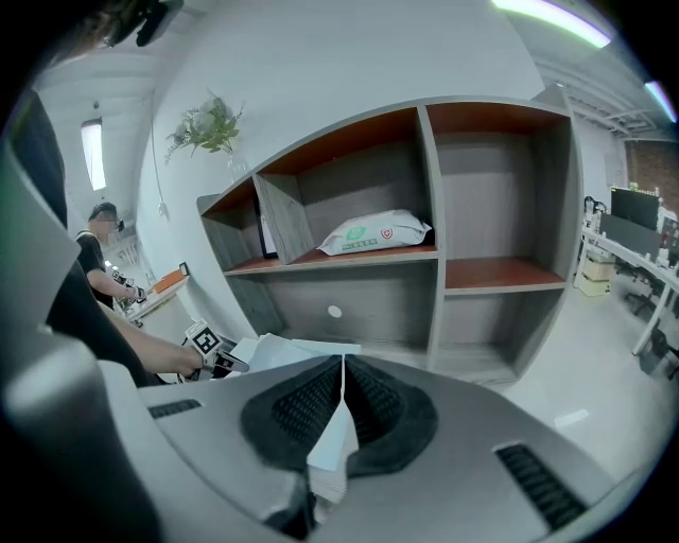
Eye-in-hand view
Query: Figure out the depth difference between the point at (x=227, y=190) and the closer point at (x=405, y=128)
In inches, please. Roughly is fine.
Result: Looks like 4 inches.
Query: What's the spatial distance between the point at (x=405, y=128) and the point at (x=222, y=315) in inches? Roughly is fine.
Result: Just about 57 inches.
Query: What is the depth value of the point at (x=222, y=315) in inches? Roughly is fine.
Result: 42 inches, roughly.
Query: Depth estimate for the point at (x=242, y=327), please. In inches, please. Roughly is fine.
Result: I'd say 38 inches.
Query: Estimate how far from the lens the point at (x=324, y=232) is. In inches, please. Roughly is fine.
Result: 17 inches, roughly.
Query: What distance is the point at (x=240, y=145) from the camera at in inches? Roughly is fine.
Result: That's 15 inches.
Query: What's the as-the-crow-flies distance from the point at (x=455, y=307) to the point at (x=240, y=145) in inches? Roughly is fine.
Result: That's roughly 32 inches.
